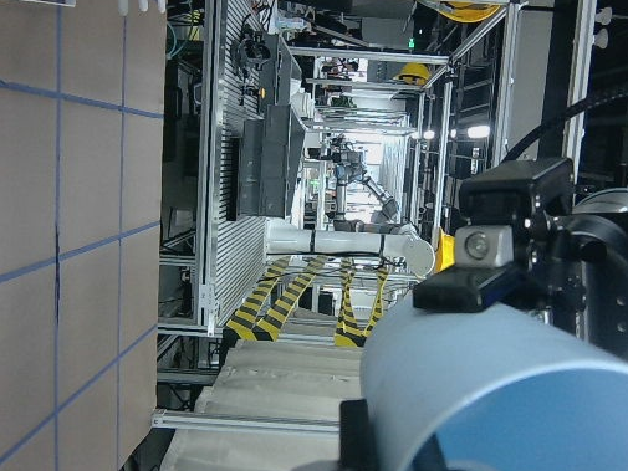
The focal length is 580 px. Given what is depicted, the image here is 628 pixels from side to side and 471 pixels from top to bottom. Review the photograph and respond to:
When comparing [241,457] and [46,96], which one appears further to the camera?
[241,457]

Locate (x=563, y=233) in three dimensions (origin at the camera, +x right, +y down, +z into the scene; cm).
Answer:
(10.0, -0.1, 22.6)

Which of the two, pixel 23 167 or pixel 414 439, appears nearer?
pixel 414 439

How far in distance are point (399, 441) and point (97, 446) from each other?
1106 millimetres

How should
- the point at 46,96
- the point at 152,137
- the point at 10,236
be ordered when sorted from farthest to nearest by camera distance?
the point at 152,137, the point at 46,96, the point at 10,236

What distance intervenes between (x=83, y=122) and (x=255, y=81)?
1.444 m

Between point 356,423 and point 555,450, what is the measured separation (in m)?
0.077

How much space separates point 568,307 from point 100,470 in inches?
43.39

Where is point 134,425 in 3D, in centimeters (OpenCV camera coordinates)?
(-38.9, 41.5, 128.1)

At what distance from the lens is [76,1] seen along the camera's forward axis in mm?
874

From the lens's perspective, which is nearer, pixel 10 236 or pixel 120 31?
pixel 10 236

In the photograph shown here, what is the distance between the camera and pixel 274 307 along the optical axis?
7.685 feet

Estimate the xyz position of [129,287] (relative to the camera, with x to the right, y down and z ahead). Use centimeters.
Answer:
(-37.3, 10.6, 119.2)

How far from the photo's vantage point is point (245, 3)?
83.76 inches

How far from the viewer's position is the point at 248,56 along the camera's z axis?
2.129 metres

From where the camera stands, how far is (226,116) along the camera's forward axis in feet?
6.539

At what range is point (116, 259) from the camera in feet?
3.628

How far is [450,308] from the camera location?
0.165 metres

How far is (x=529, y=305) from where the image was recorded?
8.28 inches

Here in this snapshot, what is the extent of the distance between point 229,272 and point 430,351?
6.993 ft

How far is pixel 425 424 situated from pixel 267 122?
2.041m

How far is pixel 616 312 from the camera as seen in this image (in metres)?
0.244

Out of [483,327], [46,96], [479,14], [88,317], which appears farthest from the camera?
[479,14]
